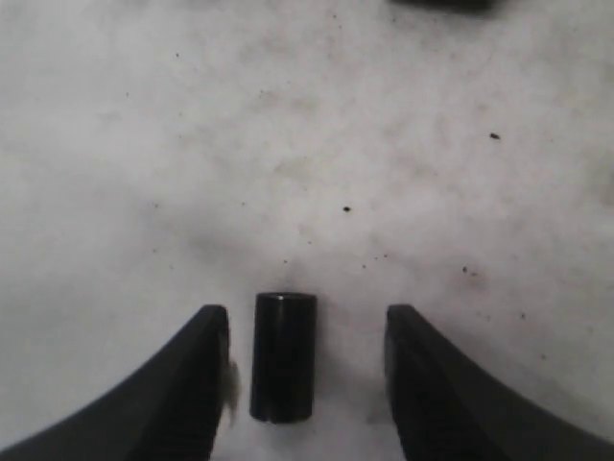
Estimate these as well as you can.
Of pixel (314, 308) and pixel (33, 278), nearest the camera position is pixel (314, 308).
From the viewpoint of this photo, pixel (342, 48) is 154 millimeters away.
From the sleeve seen at (285, 358) to pixel (270, 169) it is 59 millimeters.
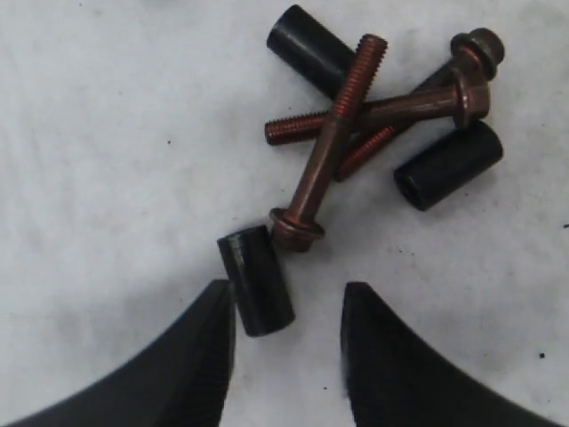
Of the loose bolt seen at (328, 147) and pixel (544, 80), nearest the camera position is the loose bolt seen at (328, 147).
From the viewpoint of this photo, the black sleeve seen at (256, 280) is 142 millimeters away.
From the black sleeve seen at (256, 280) to the loose bolt seen at (328, 147) it is 49 millimeters.
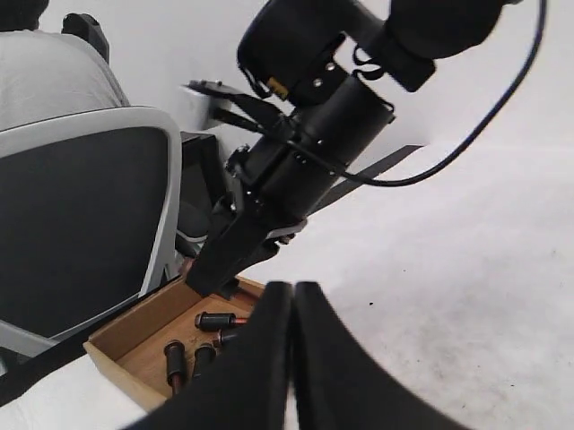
Of the white table seen at (467, 269) and pixel (223, 408), nearest the camera position is pixel (223, 408).
From the viewpoint of this photo, pixel (399, 49) is 280 millimeters away.
From the white table seen at (467, 269) to pixel (311, 106) it is 294 millimeters.
